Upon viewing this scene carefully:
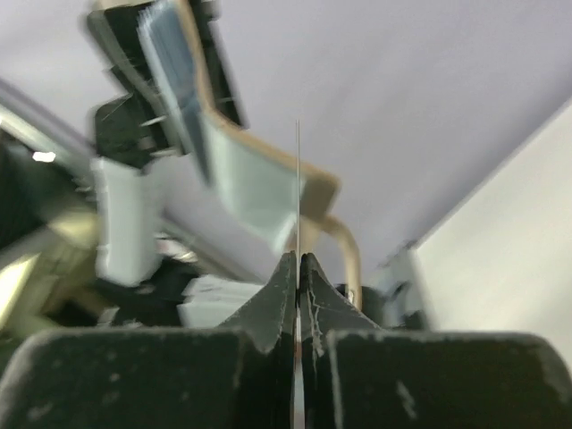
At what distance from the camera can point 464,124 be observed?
660 mm

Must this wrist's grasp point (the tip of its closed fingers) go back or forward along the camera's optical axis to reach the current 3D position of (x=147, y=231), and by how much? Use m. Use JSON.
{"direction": "forward", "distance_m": 0.327}

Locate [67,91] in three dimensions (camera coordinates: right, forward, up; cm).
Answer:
(-41.9, 75.8, 23.6)

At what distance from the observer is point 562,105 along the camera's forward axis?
619mm

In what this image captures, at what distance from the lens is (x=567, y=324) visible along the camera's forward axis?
362 millimetres

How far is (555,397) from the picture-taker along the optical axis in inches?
1.17

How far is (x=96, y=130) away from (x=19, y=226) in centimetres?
438.2

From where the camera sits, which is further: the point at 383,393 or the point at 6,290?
the point at 6,290

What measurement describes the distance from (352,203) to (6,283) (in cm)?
445.7

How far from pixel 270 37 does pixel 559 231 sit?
52.3 cm

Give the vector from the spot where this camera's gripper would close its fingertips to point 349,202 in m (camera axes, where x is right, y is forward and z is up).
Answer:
(0.123, 0.613, 0.041)

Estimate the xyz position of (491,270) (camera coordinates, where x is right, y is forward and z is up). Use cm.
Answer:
(27.7, 50.6, -7.5)

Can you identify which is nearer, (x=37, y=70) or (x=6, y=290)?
(x=37, y=70)

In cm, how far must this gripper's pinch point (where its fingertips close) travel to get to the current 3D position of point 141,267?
40.1

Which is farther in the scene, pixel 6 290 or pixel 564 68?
pixel 6 290

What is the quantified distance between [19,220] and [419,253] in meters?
4.341

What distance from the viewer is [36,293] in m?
4.540

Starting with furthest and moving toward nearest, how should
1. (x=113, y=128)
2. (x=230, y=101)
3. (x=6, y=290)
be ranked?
1. (x=6, y=290)
2. (x=113, y=128)
3. (x=230, y=101)

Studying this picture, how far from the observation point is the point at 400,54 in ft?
2.077

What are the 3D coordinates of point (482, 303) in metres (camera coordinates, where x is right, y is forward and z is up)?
(0.253, 0.482, -0.114)

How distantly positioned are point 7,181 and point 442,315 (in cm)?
400.5

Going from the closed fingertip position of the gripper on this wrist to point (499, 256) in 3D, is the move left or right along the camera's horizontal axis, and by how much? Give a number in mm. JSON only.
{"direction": "right", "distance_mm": 283}

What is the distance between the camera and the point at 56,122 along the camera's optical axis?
795 millimetres

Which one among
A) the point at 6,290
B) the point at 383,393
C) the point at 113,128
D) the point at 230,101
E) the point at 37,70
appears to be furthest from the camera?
the point at 6,290

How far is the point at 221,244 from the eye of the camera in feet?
2.787

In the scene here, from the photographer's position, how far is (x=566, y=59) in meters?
0.591

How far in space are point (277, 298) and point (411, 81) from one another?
0.642 m
